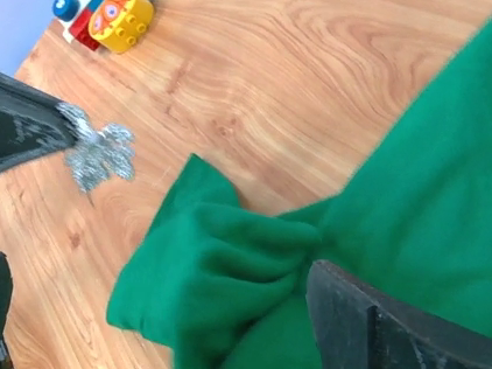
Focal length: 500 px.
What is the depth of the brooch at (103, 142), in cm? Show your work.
Actual size ≈ 2.4 cm
Edge pixels: (73, 147), (133, 139)
Size in pixels = sqrt((133 - 73)^2 + (147 - 139)^2) = 61 px
Distance from the camera = focal length * actual size / size in pixels = 500 * 2.4 / 61 = 19.7 cm
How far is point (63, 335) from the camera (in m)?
0.409
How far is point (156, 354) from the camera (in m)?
0.339
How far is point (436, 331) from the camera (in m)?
0.087
